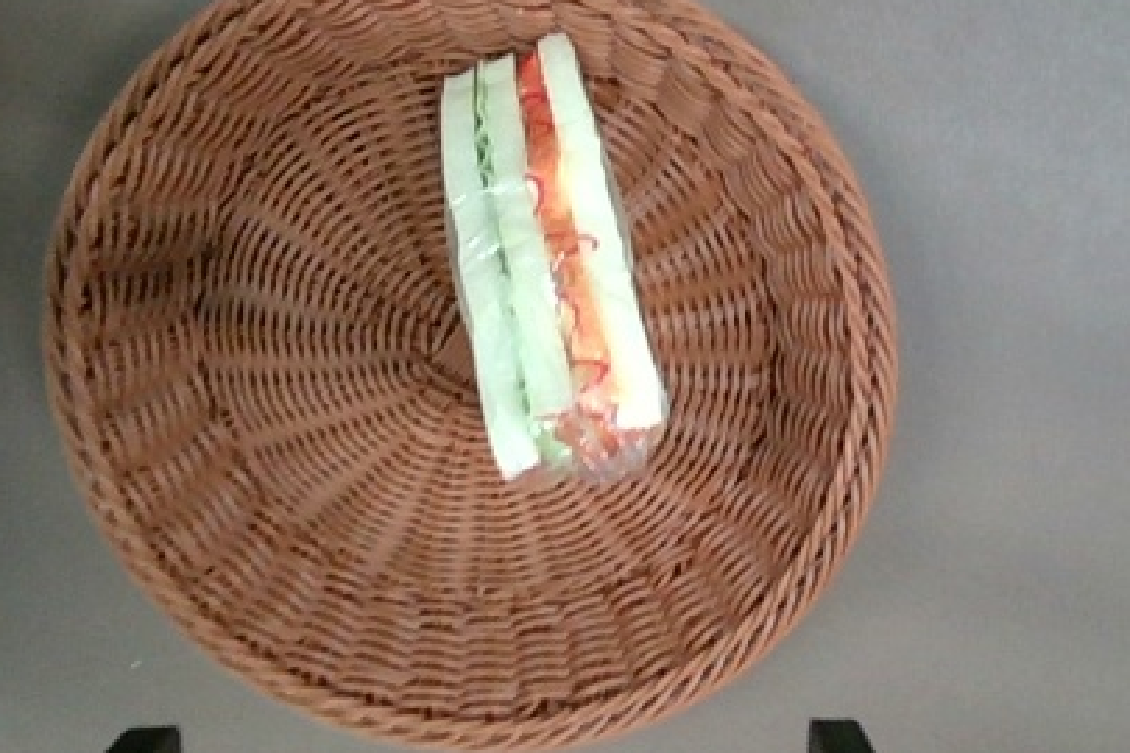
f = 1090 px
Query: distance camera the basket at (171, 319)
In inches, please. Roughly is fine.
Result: 16 in
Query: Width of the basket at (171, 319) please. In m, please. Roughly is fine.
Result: 0.29 m
